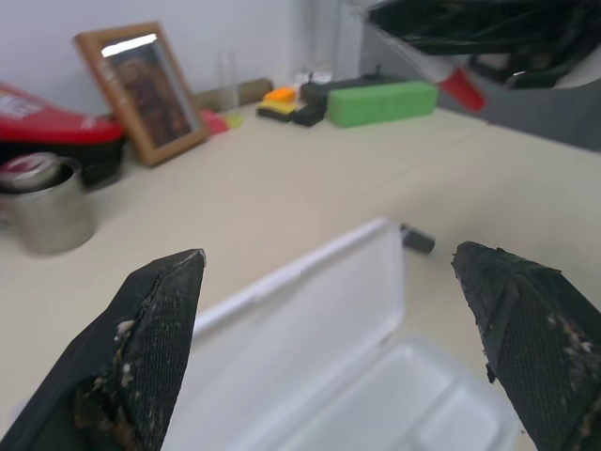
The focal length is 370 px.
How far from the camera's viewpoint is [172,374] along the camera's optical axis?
0.07 m

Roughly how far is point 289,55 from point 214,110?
26.8 cm

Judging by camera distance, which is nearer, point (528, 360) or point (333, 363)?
point (528, 360)

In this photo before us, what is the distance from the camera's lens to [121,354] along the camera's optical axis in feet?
0.19

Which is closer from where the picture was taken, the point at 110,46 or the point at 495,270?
the point at 495,270

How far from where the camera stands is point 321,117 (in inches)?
29.26

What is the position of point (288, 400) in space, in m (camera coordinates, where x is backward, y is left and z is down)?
(-0.249, 0.009, 0.117)

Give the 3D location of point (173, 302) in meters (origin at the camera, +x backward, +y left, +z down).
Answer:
(-0.079, 0.027, 0.016)

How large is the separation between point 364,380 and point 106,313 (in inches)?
9.38

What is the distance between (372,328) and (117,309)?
0.810 feet

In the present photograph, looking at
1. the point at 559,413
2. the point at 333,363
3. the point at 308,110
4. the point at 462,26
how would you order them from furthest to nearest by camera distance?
the point at 308,110 → the point at 333,363 → the point at 462,26 → the point at 559,413

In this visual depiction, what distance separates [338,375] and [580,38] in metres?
0.24

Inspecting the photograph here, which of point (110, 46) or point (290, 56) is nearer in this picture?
point (110, 46)

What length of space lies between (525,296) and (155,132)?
0.60 m

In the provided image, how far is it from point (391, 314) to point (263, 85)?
0.68 meters

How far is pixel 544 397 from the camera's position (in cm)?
6.8

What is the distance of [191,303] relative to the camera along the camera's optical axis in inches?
3.58

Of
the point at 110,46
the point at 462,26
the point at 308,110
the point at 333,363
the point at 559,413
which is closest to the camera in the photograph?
the point at 559,413

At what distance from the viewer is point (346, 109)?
0.69m

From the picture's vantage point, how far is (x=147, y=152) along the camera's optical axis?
0.56 m

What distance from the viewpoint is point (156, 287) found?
72mm

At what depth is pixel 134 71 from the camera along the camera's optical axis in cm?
57.0

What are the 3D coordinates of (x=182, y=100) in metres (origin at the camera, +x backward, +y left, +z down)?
(-0.634, 0.204, -0.215)
